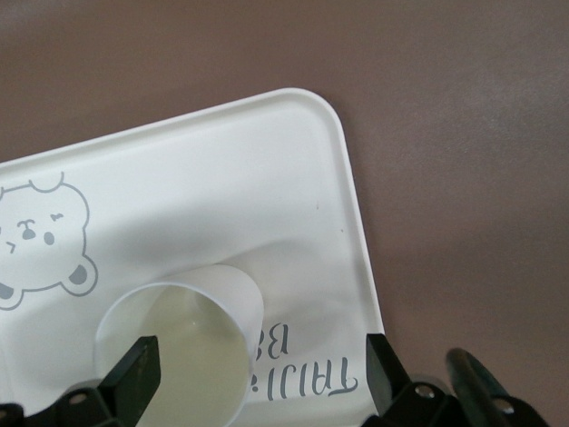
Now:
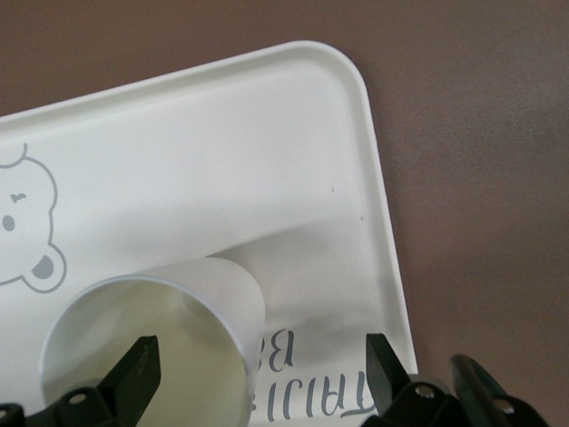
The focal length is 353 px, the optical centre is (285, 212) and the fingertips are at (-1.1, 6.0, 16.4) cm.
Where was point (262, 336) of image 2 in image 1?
[262, 329]
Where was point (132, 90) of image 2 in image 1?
[151, 129]
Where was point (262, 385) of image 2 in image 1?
[262, 370]
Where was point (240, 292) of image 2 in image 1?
[242, 292]
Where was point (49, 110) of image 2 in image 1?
[82, 146]
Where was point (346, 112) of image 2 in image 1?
[326, 144]
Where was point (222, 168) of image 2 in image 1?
[226, 191]
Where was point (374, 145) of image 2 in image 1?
[349, 171]
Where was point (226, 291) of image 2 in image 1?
[231, 292]
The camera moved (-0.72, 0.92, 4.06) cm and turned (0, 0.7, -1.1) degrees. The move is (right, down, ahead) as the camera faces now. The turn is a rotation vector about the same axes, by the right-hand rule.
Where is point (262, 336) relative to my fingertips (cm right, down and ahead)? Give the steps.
In image 1: (262, 329)
Lens distortion: small
Corrected for the turn = (262, 329) rotated by (0, -0.7, 1.1) degrees = (255, 329)
Shift in x = 255 − 262 = -7 px, too small to triangulate
Depth by eye ≈ 17.7 cm
Right of the camera = (x − centre x) × depth / focal length = (262 − 285) × 17.7 / 353 = -1.2 cm
Down from the camera = (y − centre y) × depth / focal length = (336 − 212) × 17.7 / 353 = 6.2 cm
Offset = (right, down, depth) − fingertips = (-1.2, 6.2, 17.7) − (-1.1, 6.0, 16.4) = (-0.1, 0.2, 1.3) cm
If I closed now, would that point be between the fingertips? maybe
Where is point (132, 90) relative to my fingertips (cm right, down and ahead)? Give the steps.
In image 1: (151, 129)
Lens distortion: small
Corrected for the turn = (151, 129) rotated by (0, -0.7, 1.1) degrees = (148, 126)
Shift in y = 126 − 90 = 36 px
Pixels from centre = 126 − 212 = -86 px
Depth = (focal length × move down − pixels from centre × move ahead) / shift = (353 × 0.92 − (-86) × 4.06) / 36 = (324.76 − (-349.16)) / 36 = 673.92 / 36 = 18.7 cm
Right of the camera = (x − centre x) × depth / focal length = (132 − 285) × 18.7 / 353 = -8.1 cm
Down from the camera = (y − centre y) × depth / focal length = (90 − 212) × 18.7 / 353 = -6.5 cm
Offset = (right, down, depth) − fingertips = (-8.1, -6.5, 18.7) − (-1.1, 6.0, 16.4) = (-7.0, -12.5, 2.3) cm
If I closed now, would that point be between the fingertips? no
